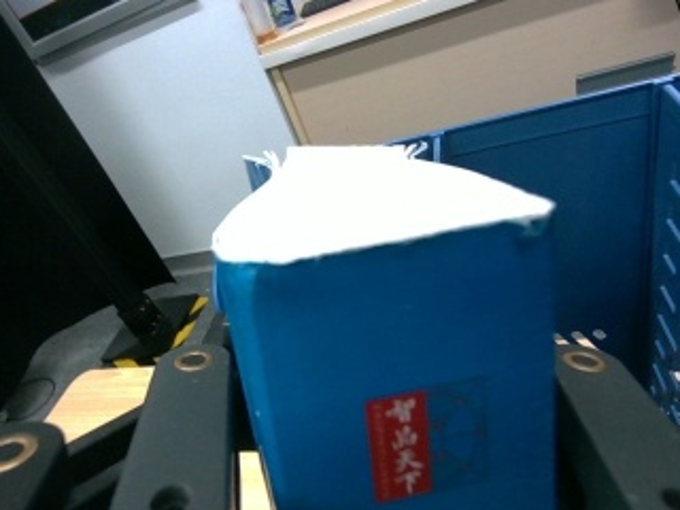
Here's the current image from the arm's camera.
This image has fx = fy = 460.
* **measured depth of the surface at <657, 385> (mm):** 238
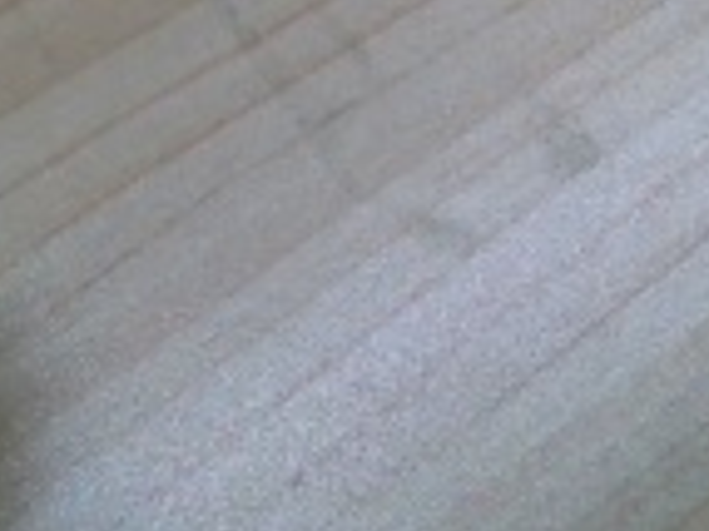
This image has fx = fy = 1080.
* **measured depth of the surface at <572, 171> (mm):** 110
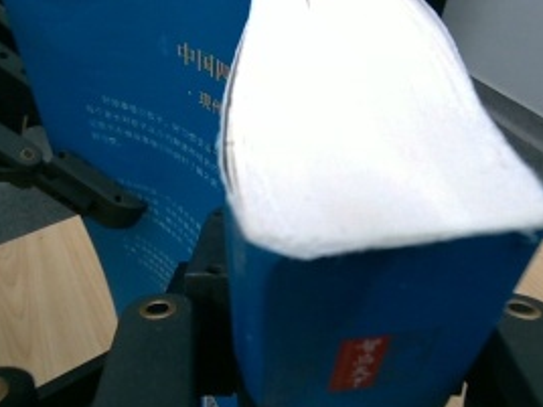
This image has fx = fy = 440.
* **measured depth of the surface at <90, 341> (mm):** 370
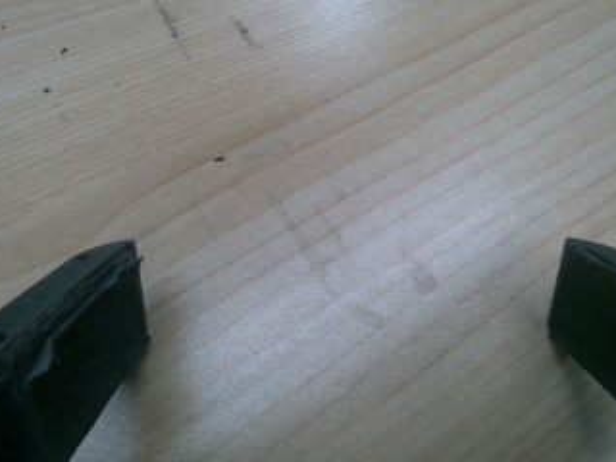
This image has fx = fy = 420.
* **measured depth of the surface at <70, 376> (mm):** 63
